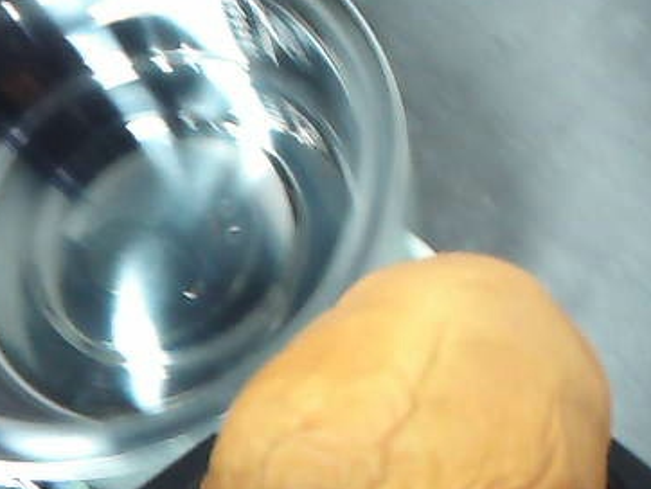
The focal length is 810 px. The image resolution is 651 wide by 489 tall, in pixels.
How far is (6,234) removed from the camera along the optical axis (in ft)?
1.363

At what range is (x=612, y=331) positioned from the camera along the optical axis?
41.0 centimetres

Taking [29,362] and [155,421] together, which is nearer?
[155,421]

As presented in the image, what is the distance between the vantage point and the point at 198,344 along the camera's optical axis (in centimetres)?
39.9

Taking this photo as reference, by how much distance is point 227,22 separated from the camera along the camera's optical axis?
37.0 centimetres

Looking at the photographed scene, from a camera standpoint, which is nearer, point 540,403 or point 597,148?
point 540,403

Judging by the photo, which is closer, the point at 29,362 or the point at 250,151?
the point at 29,362

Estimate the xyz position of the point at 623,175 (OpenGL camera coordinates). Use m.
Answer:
(0.164, 0.038, -0.437)

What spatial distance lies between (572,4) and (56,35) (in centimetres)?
28.6

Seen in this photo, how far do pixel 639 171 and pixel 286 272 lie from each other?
20.1cm

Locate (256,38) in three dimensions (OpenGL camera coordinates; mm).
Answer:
(-30, 91, -367)

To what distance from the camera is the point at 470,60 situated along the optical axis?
47.1 centimetres

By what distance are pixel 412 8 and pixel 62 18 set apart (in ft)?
0.667

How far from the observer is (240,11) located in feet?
1.185

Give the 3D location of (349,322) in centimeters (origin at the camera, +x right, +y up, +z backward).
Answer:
(0.3, -1.0, -10.0)

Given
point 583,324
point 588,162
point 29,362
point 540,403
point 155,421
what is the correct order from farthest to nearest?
point 588,162 > point 583,324 > point 29,362 > point 155,421 > point 540,403

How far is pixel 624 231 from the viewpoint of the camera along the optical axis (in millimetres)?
427

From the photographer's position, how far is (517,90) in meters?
0.461

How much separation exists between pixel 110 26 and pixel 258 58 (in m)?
0.070

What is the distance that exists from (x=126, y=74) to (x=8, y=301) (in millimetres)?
123

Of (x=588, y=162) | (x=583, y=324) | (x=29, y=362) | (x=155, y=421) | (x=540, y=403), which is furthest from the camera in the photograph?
(x=588, y=162)

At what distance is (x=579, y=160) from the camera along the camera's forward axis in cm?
44.3

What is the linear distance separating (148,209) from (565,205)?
0.726 ft
